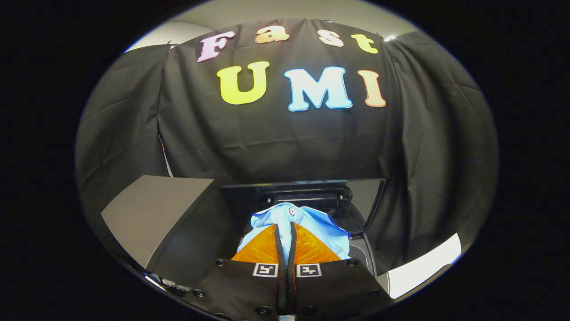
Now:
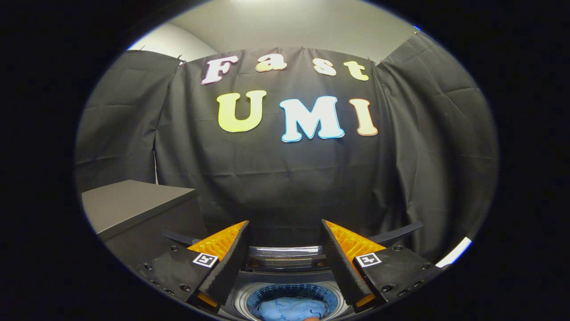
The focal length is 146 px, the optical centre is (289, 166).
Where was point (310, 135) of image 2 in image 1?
[317, 105]
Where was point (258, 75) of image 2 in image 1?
[259, 47]
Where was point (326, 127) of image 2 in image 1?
[333, 97]
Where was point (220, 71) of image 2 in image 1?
[216, 47]
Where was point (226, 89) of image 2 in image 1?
[225, 64]
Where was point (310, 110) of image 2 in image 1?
[316, 80]
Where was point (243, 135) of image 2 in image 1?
[248, 106]
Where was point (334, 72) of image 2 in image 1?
[341, 43]
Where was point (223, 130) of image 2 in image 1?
[227, 104]
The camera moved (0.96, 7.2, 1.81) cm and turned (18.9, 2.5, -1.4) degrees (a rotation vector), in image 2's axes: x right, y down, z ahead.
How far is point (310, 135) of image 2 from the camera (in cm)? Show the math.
In image 1: (317, 105)
Lens distortion: too large to triangulate
Estimated depth ≈ 77.1 cm
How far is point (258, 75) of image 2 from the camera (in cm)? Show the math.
In image 1: (259, 47)
Lens distortion: too large to triangulate
Estimated depth ≈ 79.5 cm
